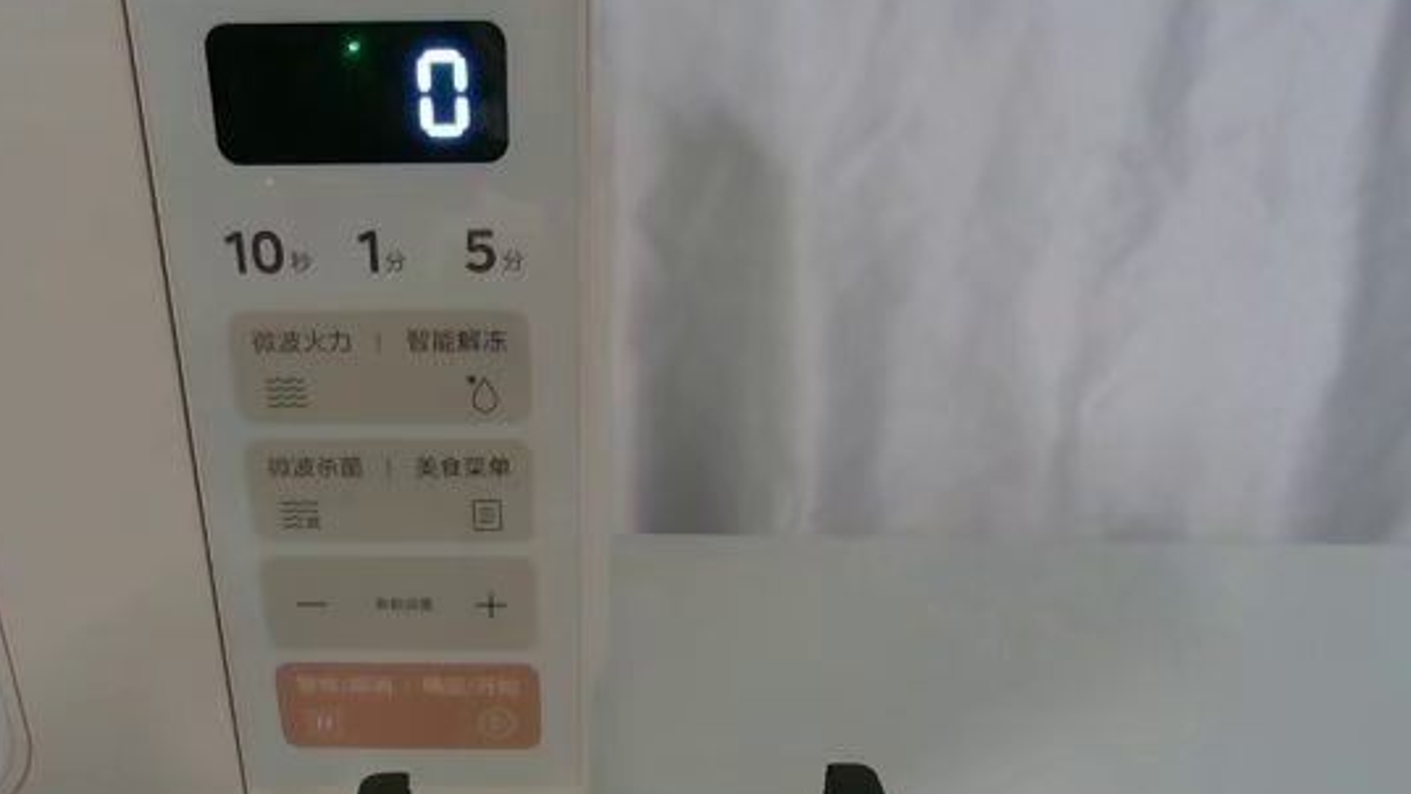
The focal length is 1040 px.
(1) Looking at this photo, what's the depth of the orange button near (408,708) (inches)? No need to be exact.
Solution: It's 9 inches away.
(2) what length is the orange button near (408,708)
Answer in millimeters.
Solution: Approximately 58 millimeters.
